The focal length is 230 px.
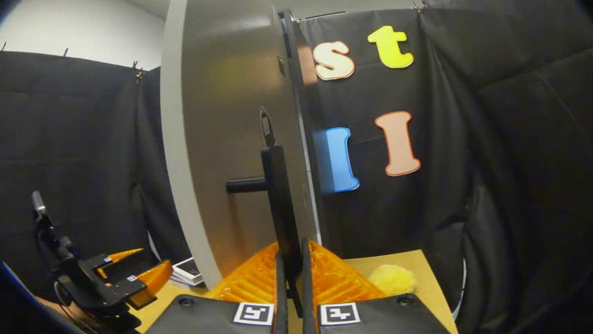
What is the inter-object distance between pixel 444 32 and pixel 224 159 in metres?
1.033

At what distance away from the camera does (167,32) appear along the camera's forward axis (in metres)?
0.094

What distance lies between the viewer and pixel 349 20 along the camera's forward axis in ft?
2.928

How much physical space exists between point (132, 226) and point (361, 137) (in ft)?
4.395

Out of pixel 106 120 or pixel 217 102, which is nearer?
pixel 217 102

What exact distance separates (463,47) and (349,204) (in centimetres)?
87.7

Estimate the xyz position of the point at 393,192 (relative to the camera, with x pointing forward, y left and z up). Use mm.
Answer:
(915, -426, -134)

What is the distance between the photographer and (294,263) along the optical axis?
0.409 ft

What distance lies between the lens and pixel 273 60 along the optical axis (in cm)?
28.6

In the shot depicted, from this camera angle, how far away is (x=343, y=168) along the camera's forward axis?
0.909 m

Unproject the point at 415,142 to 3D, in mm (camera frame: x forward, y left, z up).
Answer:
(880, -528, 114)

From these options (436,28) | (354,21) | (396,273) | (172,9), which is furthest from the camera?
(354,21)

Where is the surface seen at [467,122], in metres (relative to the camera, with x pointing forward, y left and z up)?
(0.717, -0.723, 0.193)

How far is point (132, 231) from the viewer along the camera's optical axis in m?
0.983

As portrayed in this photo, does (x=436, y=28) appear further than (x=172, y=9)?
Yes

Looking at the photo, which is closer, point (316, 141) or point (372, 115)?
point (316, 141)

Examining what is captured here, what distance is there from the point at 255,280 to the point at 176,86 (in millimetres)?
119

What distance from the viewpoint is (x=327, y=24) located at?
2.996ft

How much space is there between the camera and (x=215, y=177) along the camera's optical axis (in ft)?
0.403

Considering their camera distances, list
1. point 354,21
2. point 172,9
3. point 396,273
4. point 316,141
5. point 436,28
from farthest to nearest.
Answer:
1. point 354,21
2. point 436,28
3. point 396,273
4. point 316,141
5. point 172,9

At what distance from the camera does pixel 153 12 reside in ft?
4.223

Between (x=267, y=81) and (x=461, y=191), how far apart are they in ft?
3.273

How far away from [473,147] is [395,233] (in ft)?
1.835
